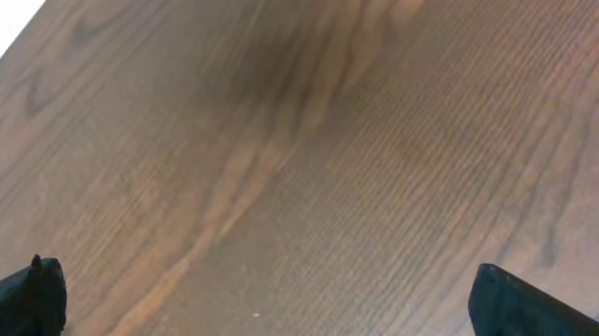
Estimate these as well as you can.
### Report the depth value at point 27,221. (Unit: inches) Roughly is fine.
Roughly 15 inches.

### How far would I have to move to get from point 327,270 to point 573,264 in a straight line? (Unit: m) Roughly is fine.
Roughly 0.15 metres.

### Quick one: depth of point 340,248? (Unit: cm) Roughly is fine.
Roughly 31 centimetres.

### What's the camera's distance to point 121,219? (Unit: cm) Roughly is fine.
Roughly 36 centimetres.

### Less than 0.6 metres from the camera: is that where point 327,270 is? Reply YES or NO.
YES.

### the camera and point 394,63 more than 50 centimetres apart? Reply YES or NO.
NO.

